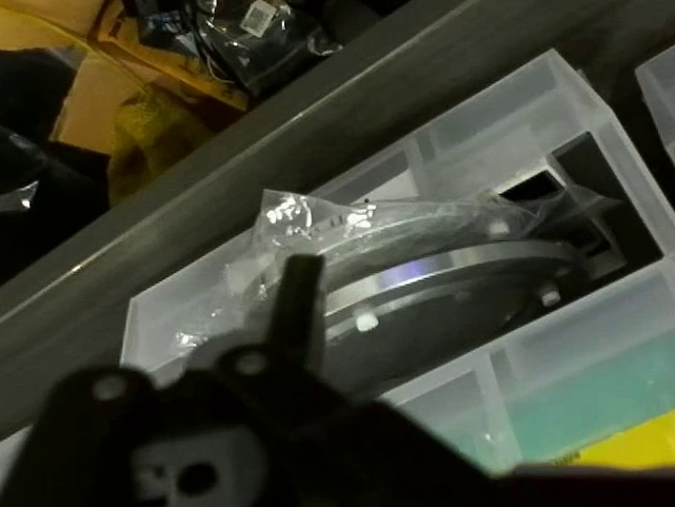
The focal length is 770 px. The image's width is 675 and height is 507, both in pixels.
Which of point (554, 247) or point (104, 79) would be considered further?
point (104, 79)

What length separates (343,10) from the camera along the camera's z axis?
1.966 feet

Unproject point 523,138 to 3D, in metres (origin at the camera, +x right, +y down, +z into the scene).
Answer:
(0.081, -0.050, 0.326)

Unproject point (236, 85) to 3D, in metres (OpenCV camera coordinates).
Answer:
(-0.080, -0.135, 0.620)

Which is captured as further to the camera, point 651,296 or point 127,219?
point 127,219

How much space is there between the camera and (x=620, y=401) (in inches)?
10.18

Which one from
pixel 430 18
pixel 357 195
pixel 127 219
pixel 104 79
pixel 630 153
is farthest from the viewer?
pixel 104 79

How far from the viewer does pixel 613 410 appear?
10.20 inches

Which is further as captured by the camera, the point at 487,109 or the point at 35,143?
the point at 35,143

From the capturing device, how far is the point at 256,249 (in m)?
0.33

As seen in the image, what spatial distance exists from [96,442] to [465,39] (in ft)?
0.91

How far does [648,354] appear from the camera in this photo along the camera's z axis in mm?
258

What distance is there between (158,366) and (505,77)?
22.2 cm

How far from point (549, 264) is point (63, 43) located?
41.4 centimetres

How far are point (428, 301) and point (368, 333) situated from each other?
1.16 inches

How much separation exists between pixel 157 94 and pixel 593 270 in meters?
0.40

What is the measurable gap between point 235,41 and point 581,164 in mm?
359

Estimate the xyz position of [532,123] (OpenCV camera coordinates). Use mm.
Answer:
(84, -56, 325)

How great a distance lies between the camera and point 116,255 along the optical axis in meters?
0.43

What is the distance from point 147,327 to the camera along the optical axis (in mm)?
412

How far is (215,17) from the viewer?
598mm

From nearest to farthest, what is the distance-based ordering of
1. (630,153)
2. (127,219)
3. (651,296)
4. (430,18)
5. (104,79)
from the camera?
(651,296), (630,153), (430,18), (127,219), (104,79)

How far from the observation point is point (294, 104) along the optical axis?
1.223 feet
